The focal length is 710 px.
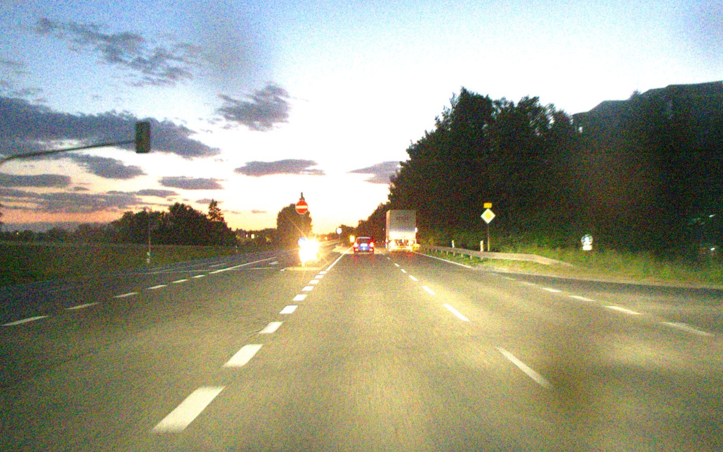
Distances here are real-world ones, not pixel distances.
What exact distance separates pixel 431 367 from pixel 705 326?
6823 millimetres

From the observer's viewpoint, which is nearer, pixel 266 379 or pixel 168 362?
pixel 266 379

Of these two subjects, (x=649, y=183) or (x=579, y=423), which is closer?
(x=579, y=423)

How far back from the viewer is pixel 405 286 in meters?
24.2

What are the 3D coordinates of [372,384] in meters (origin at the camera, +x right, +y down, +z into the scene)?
(0.13, 1.68, 7.92)

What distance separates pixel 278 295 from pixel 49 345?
31.9 feet

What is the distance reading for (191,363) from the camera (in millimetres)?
9163

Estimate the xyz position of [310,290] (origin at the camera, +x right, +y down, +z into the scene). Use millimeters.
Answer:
(-1598, 1920, 22299)

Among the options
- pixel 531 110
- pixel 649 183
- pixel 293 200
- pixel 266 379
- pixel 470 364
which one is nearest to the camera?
pixel 266 379

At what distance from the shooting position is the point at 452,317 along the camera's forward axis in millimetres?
14623

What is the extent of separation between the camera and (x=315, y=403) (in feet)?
22.8

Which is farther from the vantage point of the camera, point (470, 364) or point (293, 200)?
point (293, 200)

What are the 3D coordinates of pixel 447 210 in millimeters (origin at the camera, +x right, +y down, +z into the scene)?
(7398, -1239, 60765)

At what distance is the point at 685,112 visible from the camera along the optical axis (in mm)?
66352

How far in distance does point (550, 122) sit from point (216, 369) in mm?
34196

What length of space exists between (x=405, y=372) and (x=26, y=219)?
2698 centimetres

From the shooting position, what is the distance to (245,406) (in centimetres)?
683

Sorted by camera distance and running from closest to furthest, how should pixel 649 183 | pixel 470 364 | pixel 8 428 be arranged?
pixel 8 428 → pixel 470 364 → pixel 649 183

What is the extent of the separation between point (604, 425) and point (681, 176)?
147 ft

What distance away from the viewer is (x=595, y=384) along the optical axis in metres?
7.84

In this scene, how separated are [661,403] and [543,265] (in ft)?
79.0

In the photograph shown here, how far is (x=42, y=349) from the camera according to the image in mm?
10731

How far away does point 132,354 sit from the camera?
10.0 m
